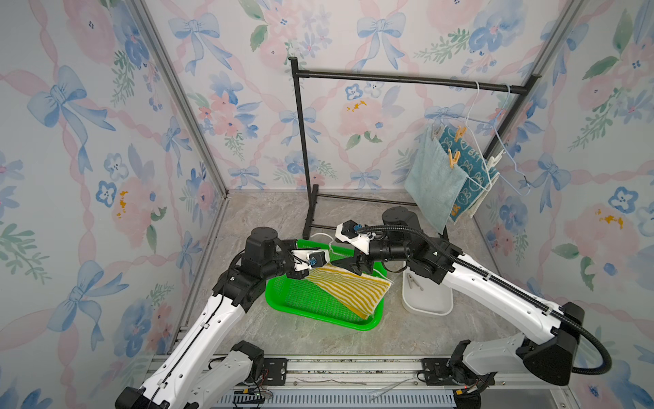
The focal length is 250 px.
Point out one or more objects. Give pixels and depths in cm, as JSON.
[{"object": "aluminium base rail", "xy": [289, 383], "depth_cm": 74.9}, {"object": "teal patterned towel", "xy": [460, 149], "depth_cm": 85.3}, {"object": "white clothespin", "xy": [493, 160], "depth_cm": 74.9}, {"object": "white hanger", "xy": [480, 148], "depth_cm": 70.2}]
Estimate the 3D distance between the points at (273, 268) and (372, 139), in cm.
72.0
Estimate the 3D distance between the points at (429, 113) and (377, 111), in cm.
20.1
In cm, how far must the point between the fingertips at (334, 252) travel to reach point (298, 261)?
10.0
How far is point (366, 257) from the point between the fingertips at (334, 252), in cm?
10.6
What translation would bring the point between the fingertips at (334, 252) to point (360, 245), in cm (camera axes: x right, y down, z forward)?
5.7, -2.7, -9.3
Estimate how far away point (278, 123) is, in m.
1.001
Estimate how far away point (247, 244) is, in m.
0.531
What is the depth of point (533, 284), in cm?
86.7
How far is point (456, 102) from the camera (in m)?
0.944
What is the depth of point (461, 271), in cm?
47.9
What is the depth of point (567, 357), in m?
0.384
